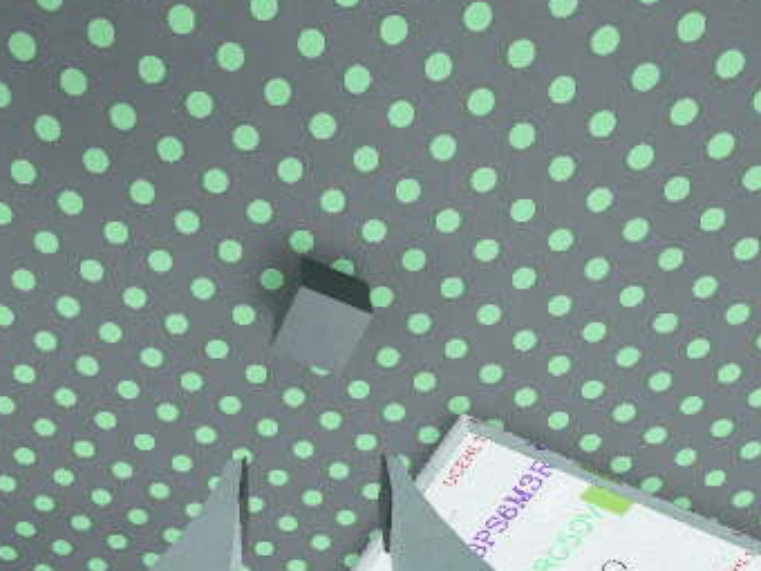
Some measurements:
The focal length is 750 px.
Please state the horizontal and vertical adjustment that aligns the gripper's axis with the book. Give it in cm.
12.3 cm right / 12.3 cm down
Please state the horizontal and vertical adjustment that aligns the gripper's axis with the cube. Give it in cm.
0.5 cm right / 0.0 cm up
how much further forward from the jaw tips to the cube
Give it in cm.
8.8 cm
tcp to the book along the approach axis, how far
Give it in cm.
10.1 cm
